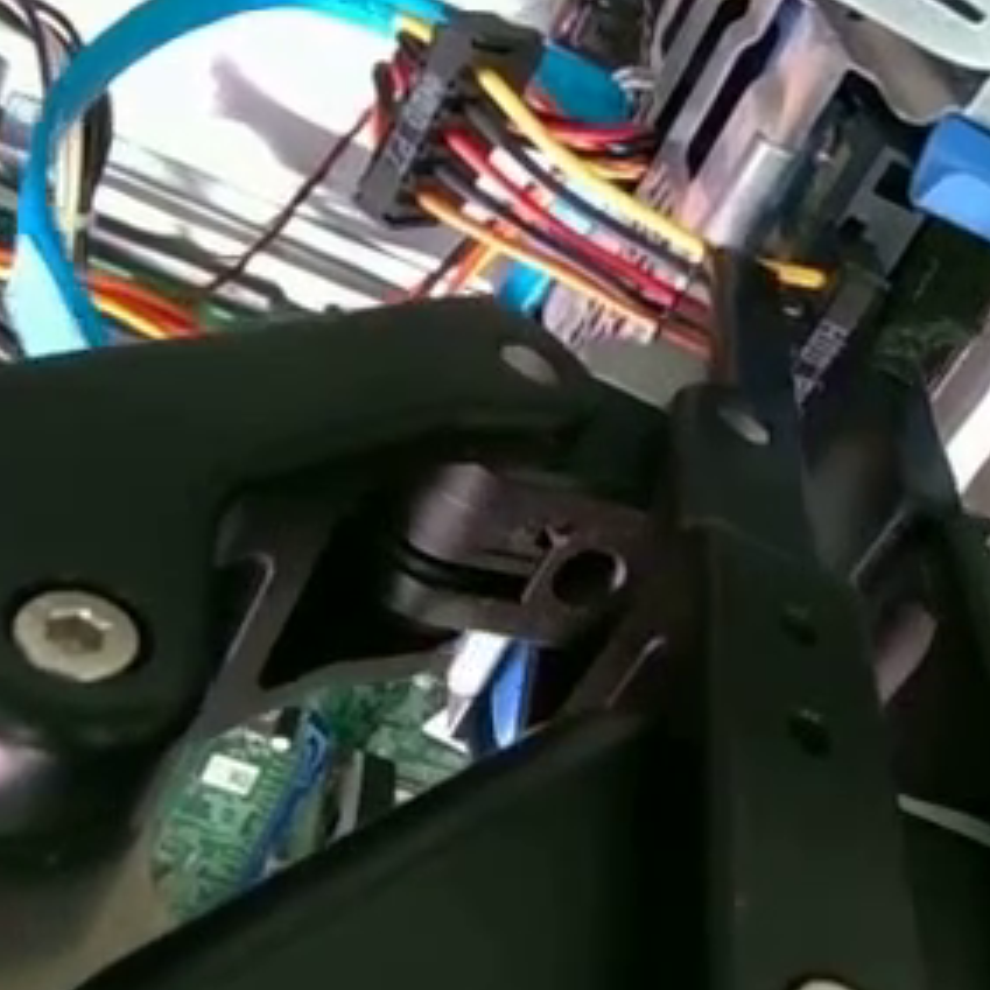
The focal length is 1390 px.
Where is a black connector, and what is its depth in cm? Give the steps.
Location: (474, 47)
Edges: (386, 226), (503, 22)
Size in pixels = sqrt((503 - 386)**2 + (226 - 22)**2) = 235 px
Actual size ~ 2.5 cm
Distance from the camera = focal length * actual size / size in pixels = 1390 * 2.5 / 235 = 14.8 cm
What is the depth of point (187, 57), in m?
0.287
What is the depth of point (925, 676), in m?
0.117
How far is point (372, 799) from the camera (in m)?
0.327
